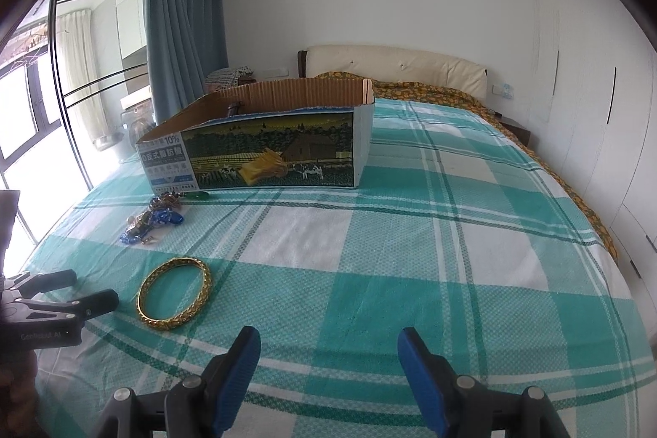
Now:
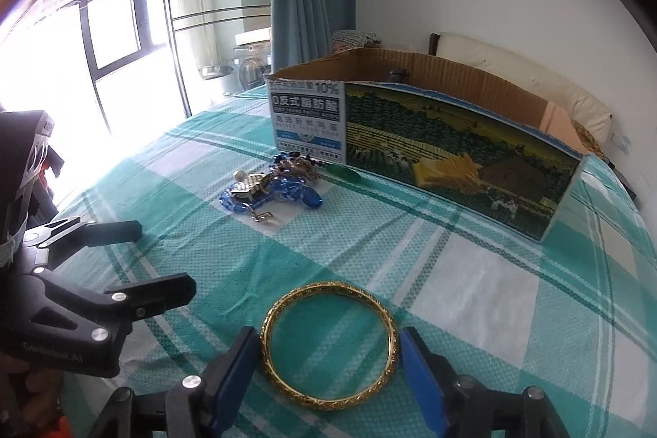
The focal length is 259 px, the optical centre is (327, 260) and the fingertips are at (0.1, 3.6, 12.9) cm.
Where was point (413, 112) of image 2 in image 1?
[225, 135]
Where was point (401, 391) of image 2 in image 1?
[218, 304]
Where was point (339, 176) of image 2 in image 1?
[195, 198]
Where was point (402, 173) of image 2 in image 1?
[235, 181]
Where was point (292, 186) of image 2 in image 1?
[162, 214]
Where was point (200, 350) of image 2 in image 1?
[118, 326]
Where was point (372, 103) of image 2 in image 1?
[199, 140]
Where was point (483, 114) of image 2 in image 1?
[265, 116]
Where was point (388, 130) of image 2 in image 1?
[215, 154]
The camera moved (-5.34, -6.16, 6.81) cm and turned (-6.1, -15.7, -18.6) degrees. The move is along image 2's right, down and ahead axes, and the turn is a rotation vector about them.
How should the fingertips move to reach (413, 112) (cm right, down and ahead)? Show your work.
In image 1: (225, 135)
Lens distortion: too large to triangulate
Depth by eye ≈ 15.4 cm
Right of the camera ≈ 6.1 cm
Down from the camera ≈ -10.5 cm
Offset = (right, down, depth) - fingertips = (6.1, -10.5, 15.4) - (0.1, 3.6, 12.9) = (6.0, -14.1, 2.5) cm
Would the fingertips close on that exact spot? no
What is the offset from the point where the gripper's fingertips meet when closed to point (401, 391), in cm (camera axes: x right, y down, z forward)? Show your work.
In image 1: (218, 304)
Lens distortion: too large to triangulate
Depth by eye ≈ 10.6 cm
Right of the camera ≈ 3.4 cm
Down from the camera ≈ 6.1 cm
Offset = (right, down, depth) - fingertips = (3.4, 6.1, 10.6) - (0.1, 3.6, 12.9) = (3.3, 2.5, -2.3) cm
Would the fingertips close on that exact spot? maybe
